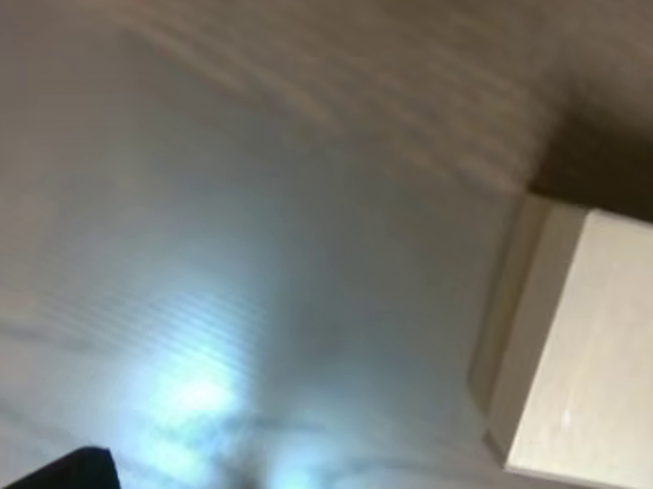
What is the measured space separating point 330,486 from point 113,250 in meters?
0.209

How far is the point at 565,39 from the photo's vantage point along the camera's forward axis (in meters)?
0.352

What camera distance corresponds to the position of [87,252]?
37.6 centimetres

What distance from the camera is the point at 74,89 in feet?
1.179

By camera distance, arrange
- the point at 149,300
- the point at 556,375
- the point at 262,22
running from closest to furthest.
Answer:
1. the point at 556,375
2. the point at 262,22
3. the point at 149,300

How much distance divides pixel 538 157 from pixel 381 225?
10.6 cm

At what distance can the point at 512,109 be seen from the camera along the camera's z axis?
35.9cm

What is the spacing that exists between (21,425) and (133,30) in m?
0.254

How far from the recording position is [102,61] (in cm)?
35.7

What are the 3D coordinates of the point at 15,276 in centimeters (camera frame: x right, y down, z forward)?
(-18.5, 2.0, 37.8)

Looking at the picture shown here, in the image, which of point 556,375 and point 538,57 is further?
point 538,57

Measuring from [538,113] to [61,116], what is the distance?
11.05 inches

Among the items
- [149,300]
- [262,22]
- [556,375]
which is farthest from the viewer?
[149,300]

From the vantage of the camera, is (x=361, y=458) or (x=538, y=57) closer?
(x=538, y=57)

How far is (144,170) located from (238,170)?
2.14 inches

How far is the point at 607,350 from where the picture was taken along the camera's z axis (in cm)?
27.7

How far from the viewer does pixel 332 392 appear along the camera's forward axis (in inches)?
15.36

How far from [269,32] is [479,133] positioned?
13.7 centimetres

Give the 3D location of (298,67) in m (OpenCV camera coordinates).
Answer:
(-0.015, -0.103, 0.356)

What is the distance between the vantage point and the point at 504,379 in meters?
0.320

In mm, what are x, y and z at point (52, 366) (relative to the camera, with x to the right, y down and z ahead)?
(-170, 77, 388)

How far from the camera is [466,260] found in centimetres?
37.5
